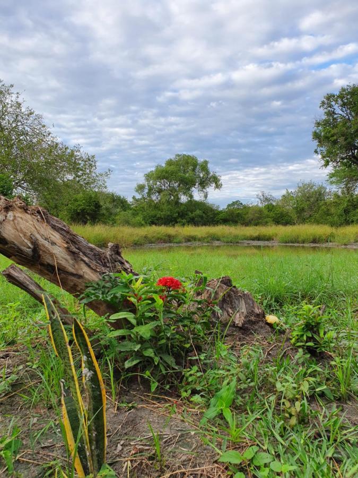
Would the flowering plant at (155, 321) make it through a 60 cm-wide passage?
yes
